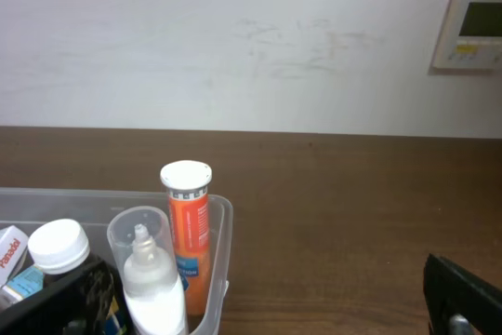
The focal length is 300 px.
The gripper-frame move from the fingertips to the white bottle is 53 mm left, 52 mm down and 43 mm forward.
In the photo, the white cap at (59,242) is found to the left of the gripper.
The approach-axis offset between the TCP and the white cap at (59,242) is 74 mm.
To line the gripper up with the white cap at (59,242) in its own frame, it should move 120 mm left and 47 mm down.
